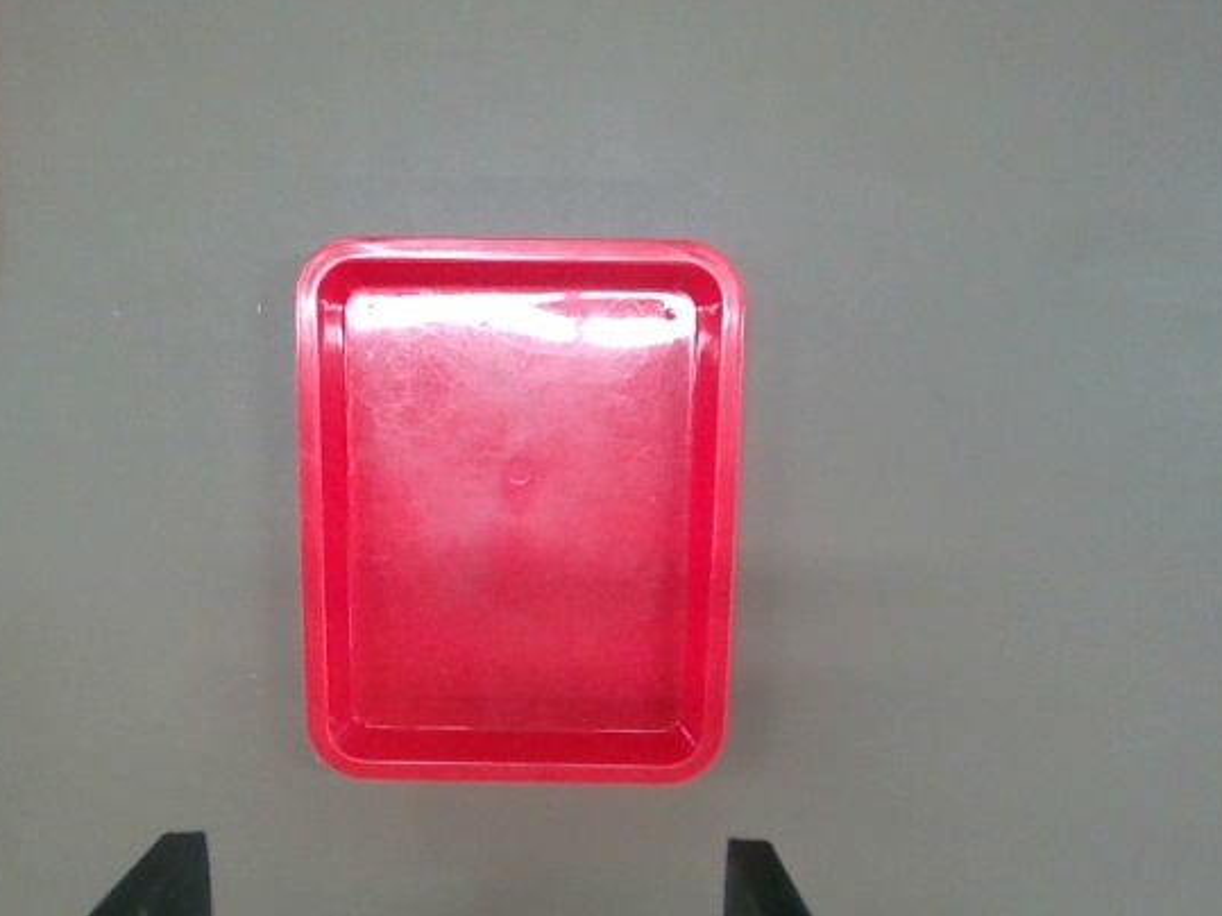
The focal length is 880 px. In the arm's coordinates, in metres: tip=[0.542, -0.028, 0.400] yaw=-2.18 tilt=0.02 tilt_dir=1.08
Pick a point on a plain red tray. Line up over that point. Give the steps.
Plain red tray: at (518, 513)
Going straight down, the gripper lands at: (525, 556)
Error right in the image ~ -0.004 m
Error up in the image ~ 0.028 m
Image right, in the arm's axes = (cos(yaw), sin(yaw)) = (cos(-2.18), sin(-2.18)) = (-0.572, -0.820)
Image up, in the arm's axes = (-sin(yaw), cos(yaw)) = (0.820, -0.572)
Move = error right * image right + error up * image up = -0.004 * (-0.572, -0.820) + 0.028 * (0.820, -0.572) = (0.025, -0.013) m
New position = tip + move = (0.542, -0.028) + (0.025, -0.013) = (0.567, -0.041) m
Length of the move = sqrt(0.025**2 + (-0.013)**2) = 0.028 m
Lined up before moving (within 0.02 m)? 0.028 >= 0.02, so no
